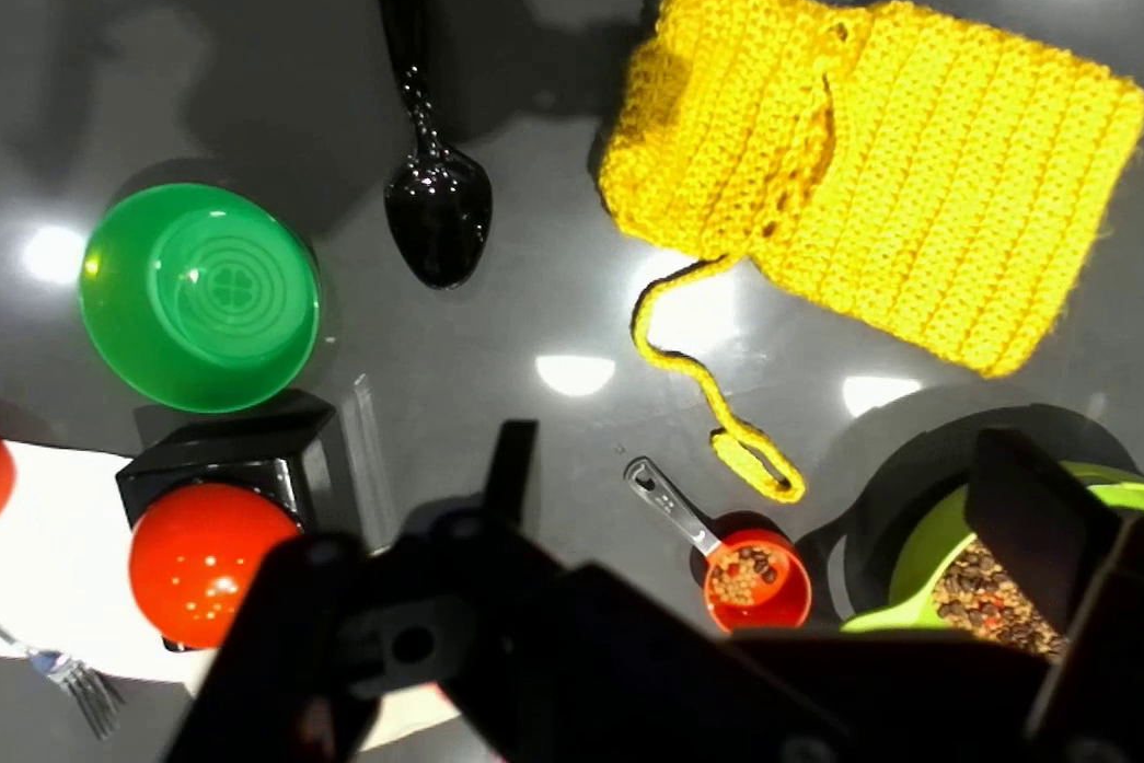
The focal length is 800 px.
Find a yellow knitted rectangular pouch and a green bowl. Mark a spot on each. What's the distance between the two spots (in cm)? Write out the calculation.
Yellow knitted rectangular pouch: pixel (876, 146), depth ≈ 42.7 cm
Green bowl: pixel (199, 288), depth ≈ 45.1 cm
Difference across the image ≈ 37.9 cm
Depth difference = 45.1 - 42.7 = 2.4 cm
Total distance = √(difference across the image² + depth difference²) = √(37.9² + 2.4²) = 38.0 cm
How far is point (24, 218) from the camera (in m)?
0.442
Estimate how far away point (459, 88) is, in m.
0.431
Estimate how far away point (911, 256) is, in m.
0.443
